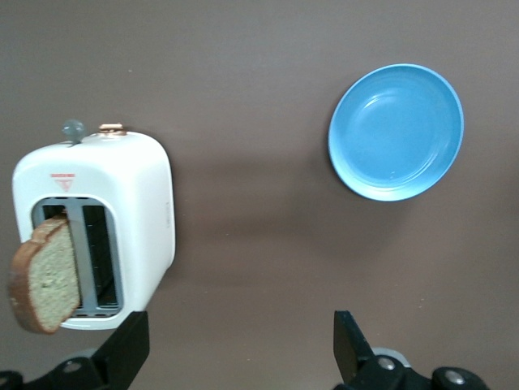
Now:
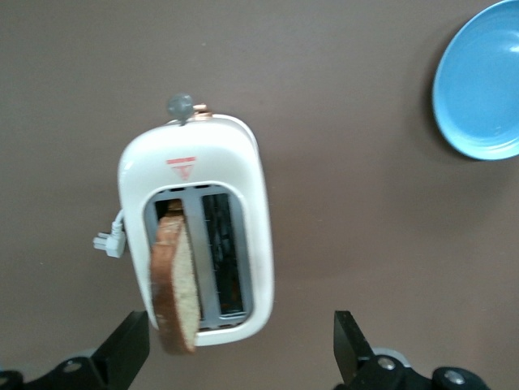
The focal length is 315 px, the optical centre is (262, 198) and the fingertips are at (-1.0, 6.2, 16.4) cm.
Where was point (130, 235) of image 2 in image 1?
[20, 230]
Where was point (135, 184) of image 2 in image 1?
[24, 189]
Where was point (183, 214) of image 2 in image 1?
[67, 218]
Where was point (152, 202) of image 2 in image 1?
[40, 206]
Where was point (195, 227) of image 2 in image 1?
[76, 229]
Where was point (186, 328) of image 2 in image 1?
[45, 312]
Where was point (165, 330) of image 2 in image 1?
[18, 311]
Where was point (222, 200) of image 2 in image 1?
[99, 211]
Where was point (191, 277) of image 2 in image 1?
[66, 270]
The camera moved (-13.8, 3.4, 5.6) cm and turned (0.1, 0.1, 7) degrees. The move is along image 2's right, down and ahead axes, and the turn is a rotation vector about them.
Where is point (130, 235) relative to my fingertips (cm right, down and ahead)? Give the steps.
Match in image 1: (20, 230)
Lens distortion: small
With the camera's turn undone = (20, 230) rotated by (-0.1, -0.1, -7) degrees = (25, 260)
Parallax in x = 25 - 130 = -105 px
Pixels from centre = 25 - 262 = -237 px
Depth = (focal length * move right - pixels from centre * move ahead) / parallax = (315 * (-13.8) - (-237) * 5.6) / (-105) = (-4347 - (-1327.2)) / (-105) = -3019.8 / (-105) = 28.8 cm
Right of the camera = (x - centre x) * depth / focal length = (130 - 262) * 28.8 / 315 = -12.1 cm
Down from the camera = (y - centre y) * depth / focal length = (235 - 198) * 28.8 / 315 = 3.4 cm
From the fingertips = (right, down, depth) - fingertips = (-12.1, 3.4, 28.8) - (-1.0, 6.2, 16.4) = (-11.1, -2.8, 12.4) cm
Would the fingertips close on that exact spot? no
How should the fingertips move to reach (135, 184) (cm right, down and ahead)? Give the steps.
Match in image 1: (24, 189)
Lens distortion: small
With the camera's turn undone = (24, 189) rotated by (-0.1, -0.1, -7) degrees = (24, 219)
Parallax in x = 24 - 135 = -111 px
Pixels from centre = 24 - 262 = -238 px
Depth = (focal length * move right - pixels from centre * move ahead) / parallax = (315 * (-13.8) - (-238) * 5.6) / (-111) = (-4347 - (-1332.8)) / (-111) = -3014.2 / (-111) = 27.2 cm
Right of the camera = (x - centre x) * depth / focal length = (135 - 262) * 27.2 / 315 = -11.0 cm
Down from the camera = (y - centre y) * depth / focal length = (184 - 198) * 27.2 / 315 = -1.2 cm
From the fingertips = (right, down, depth) - fingertips = (-11.0, -1.2, 27.2) - (-1.0, 6.2, 16.4) = (-10.0, -7.4, 10.8) cm
Would the fingertips close on that exact spot? no
